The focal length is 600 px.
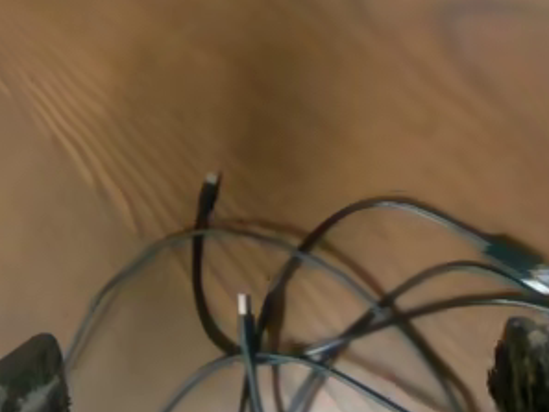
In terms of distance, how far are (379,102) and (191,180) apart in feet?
0.483

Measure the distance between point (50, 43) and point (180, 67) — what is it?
0.161m

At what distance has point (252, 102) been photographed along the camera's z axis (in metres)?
0.432

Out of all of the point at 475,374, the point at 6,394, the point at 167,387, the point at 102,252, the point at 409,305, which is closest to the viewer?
the point at 6,394

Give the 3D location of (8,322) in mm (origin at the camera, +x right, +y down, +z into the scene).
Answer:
(-215, 94, 486)

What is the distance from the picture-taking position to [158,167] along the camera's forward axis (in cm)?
45.7

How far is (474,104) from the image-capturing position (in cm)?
36.1

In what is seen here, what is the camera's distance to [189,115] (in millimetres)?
455

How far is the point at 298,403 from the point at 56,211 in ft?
0.846

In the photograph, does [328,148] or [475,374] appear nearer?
[475,374]

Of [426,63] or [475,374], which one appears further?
[426,63]

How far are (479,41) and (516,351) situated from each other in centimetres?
31.8

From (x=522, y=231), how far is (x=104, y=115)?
33.4 cm

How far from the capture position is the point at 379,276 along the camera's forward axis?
0.362 meters

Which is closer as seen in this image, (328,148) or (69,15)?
(328,148)

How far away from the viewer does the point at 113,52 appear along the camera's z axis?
0.509m

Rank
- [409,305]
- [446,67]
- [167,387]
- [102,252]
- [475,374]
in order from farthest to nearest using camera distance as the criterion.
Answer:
[102,252], [167,387], [446,67], [409,305], [475,374]

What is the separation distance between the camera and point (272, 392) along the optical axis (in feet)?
1.226

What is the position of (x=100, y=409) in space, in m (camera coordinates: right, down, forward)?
(-0.122, 0.142, 0.427)

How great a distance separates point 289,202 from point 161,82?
15.8cm

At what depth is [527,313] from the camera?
32.2cm

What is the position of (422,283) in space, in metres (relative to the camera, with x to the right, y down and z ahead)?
(0.085, 0.044, 0.350)

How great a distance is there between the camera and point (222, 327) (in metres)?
0.400
